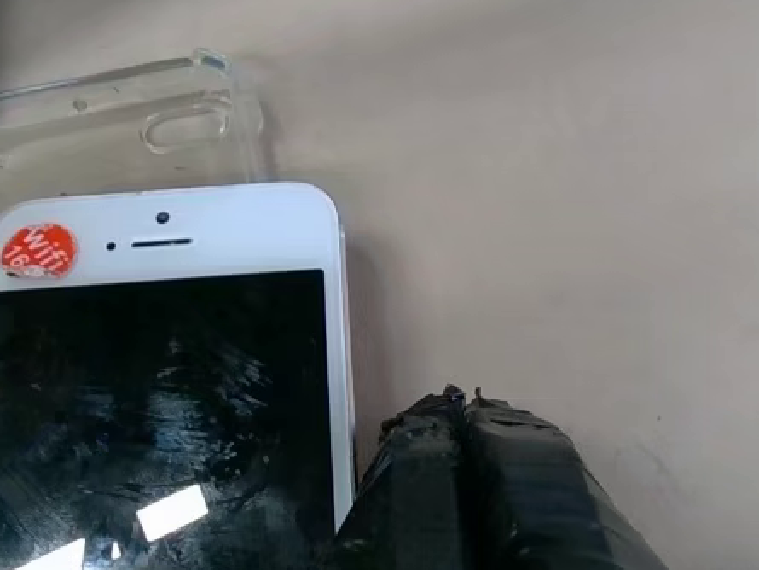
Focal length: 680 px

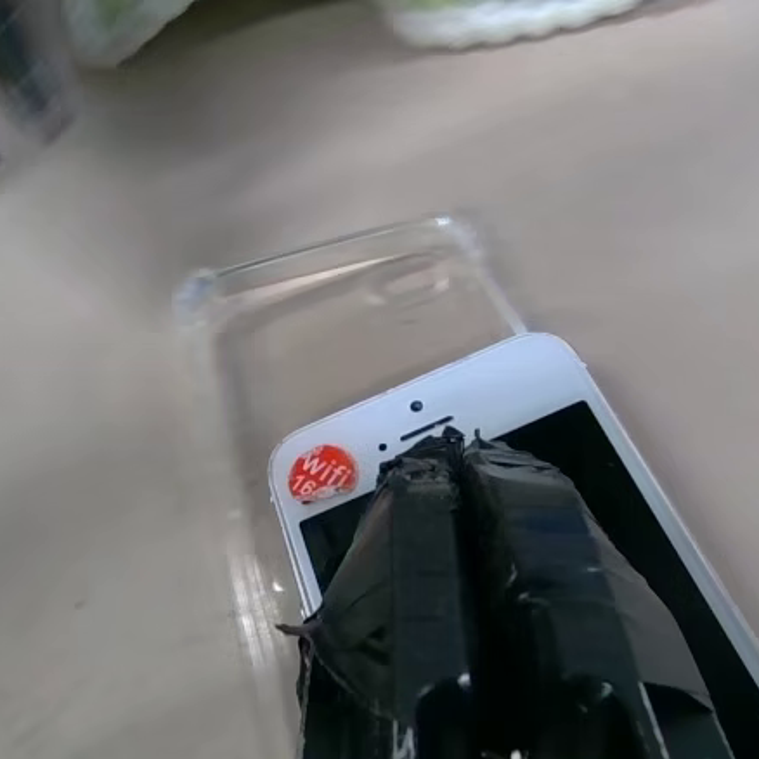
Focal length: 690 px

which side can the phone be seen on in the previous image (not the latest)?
Left.
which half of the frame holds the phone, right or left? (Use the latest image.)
Right.
